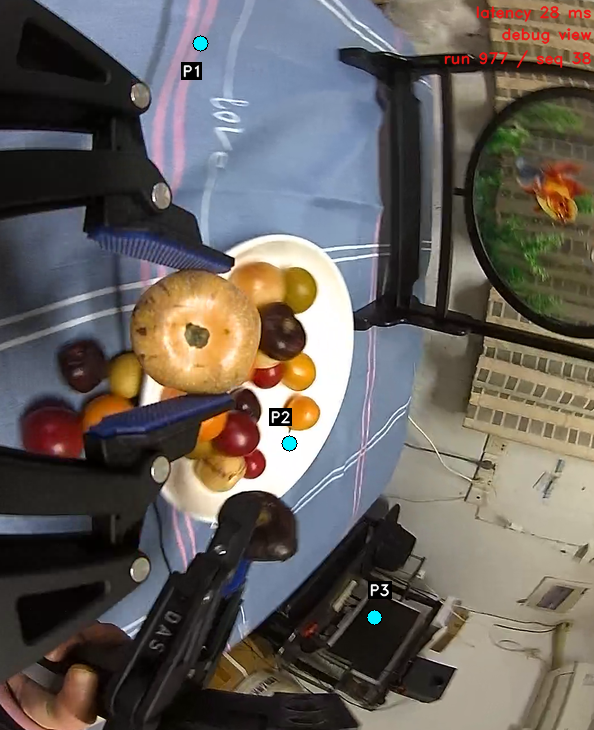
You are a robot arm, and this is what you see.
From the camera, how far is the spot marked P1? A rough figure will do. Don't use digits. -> sixteen centimetres
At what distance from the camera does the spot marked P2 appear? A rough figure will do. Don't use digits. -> thirty-eight centimetres
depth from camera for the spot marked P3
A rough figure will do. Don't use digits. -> one hundred twenty-three centimetres
